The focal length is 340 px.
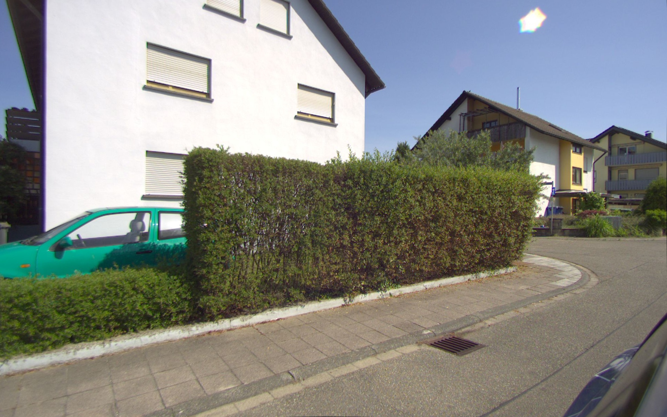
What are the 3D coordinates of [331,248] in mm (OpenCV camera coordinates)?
(36, 628, 5121)

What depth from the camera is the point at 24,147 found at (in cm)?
1126

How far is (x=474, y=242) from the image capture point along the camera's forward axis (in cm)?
724

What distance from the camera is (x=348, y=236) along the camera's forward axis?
5.14m

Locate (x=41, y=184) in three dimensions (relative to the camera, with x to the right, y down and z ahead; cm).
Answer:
(-678, -46, 812)

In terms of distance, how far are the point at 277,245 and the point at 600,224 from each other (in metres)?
21.4

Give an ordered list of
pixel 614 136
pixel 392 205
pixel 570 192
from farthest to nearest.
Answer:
pixel 614 136 → pixel 570 192 → pixel 392 205

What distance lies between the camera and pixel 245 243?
4.50m

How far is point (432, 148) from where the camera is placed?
9.84 meters

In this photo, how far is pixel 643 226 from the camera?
19.0 meters

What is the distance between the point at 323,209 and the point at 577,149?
30.7 metres

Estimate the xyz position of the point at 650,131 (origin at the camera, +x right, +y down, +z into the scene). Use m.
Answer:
(40.92, -8.87, 43.84)

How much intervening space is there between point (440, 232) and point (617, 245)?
490 inches

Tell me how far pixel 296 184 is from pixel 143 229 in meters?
2.43

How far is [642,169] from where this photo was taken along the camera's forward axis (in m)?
39.1

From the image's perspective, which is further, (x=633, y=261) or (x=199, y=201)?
(x=633, y=261)

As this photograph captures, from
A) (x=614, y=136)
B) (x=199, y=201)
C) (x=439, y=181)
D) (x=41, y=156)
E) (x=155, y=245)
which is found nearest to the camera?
(x=199, y=201)

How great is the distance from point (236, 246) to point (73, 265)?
6.55 feet

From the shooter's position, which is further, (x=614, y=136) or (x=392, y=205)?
(x=614, y=136)

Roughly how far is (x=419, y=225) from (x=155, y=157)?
7281mm

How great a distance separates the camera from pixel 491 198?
279 inches

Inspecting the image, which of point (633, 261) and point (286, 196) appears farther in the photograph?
point (633, 261)

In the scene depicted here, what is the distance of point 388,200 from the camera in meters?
5.42
